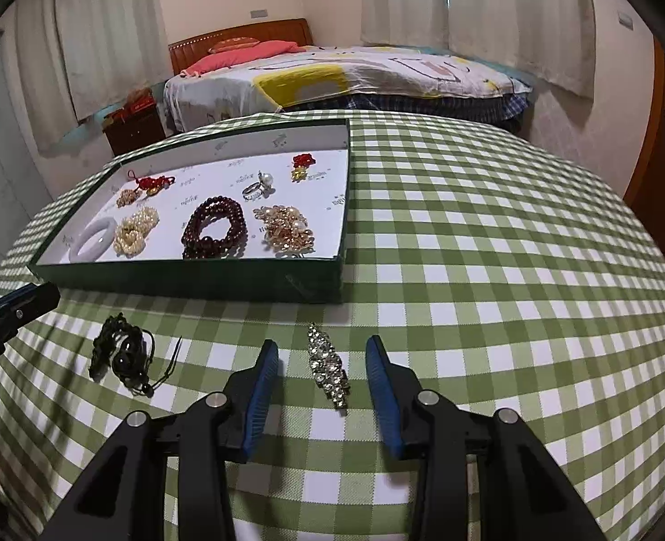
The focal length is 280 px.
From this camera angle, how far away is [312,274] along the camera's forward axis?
0.130 m

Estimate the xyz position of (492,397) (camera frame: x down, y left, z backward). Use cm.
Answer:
(6.0, -7.8, -10.6)

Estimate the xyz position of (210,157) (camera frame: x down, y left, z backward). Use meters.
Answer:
(-0.141, 0.149, -0.296)

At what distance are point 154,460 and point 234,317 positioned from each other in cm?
10.0

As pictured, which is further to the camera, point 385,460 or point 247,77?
point 247,77

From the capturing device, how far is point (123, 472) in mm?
39

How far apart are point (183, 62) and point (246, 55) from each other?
0.633 meters

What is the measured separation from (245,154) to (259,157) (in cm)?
2.3

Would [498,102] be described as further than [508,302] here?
Yes

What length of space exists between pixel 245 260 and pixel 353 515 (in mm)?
123

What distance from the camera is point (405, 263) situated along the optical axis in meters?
0.167

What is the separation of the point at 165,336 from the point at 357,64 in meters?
0.703

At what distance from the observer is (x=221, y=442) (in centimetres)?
5.9

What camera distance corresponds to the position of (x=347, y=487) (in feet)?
0.284

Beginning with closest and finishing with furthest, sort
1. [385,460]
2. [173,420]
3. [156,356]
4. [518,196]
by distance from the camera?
[173,420] → [385,460] → [156,356] → [518,196]

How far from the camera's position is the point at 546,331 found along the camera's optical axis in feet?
0.409

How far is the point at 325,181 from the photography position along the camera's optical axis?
9.33 inches

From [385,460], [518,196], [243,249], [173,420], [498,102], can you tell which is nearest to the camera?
[173,420]

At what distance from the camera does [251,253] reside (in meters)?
0.180

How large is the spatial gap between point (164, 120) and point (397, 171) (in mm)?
2285

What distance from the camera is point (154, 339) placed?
138 millimetres

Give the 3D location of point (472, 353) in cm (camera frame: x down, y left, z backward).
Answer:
(4.2, -7.1, -12.3)

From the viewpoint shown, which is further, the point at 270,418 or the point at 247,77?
the point at 247,77
